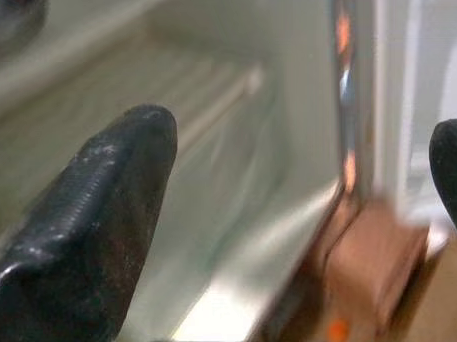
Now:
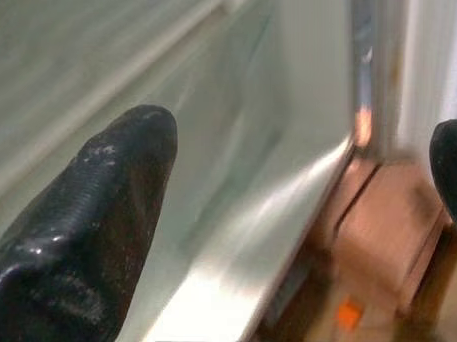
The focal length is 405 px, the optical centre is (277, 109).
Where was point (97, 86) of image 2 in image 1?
hidden
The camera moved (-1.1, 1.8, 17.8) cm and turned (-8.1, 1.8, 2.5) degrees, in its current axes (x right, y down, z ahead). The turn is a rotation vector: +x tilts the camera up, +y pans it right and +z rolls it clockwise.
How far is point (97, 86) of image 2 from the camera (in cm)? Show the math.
In image 1: hidden, so can't triangulate
Estimated depth ≈ 24.6 cm
